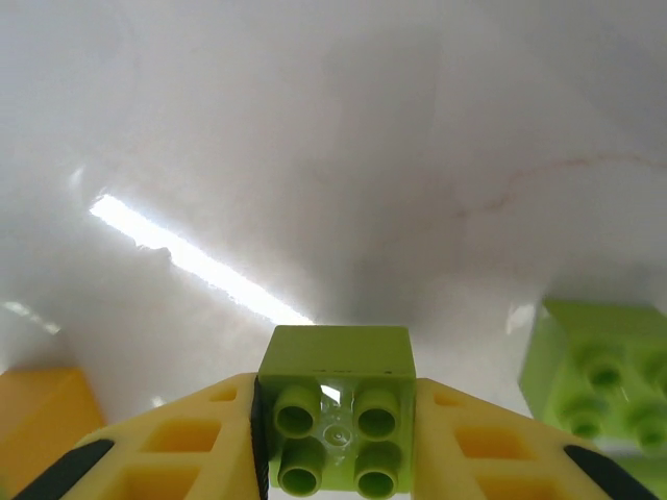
Prompt: How far away does the lime-green square lego brick at [335, 402] sit from the point where this was shot?
Response: 8.5 cm.

Prompt: What depth does the camera see the spot at pixel [321, 438] at?
Response: 8.7 cm.

Prompt: am i right that the orange brick at [36, 411] is further from camera than the spot at pixel [536, 439]
Response: Yes.

Prompt: Which one is farther, camera-wise: the spot at pixel [541, 185] or the spot at pixel [493, 453]?
Response: The spot at pixel [541, 185].

Prompt: What's the depth of the spot at pixel [128, 345] in this frame?
Response: 13.6 cm.

Prompt: Find the distance between the lime-green square lego brick at [335, 402] and the orange brick at [36, 411].
Response: 10.0 cm.

